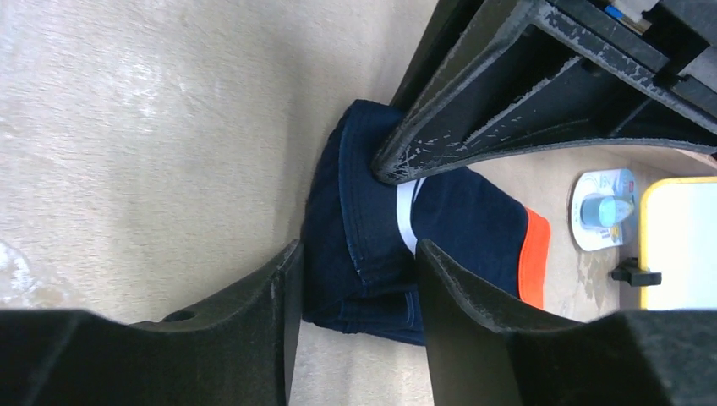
### Need depth of the spot at (252, 206) from the camera. I need it in inches.
5.6 inches

### Measure how far the spot at (625, 69) and the navy underwear at (473, 228) are from each other. I need it in inches.
4.2 inches

### For the spot at (625, 69) and the spot at (371, 353), which is farther from the camera?
the spot at (371, 353)

### Estimate how far the spot at (352, 173) lies from the spot at (459, 234) in the physical scene. I need it in inches.
2.9 inches

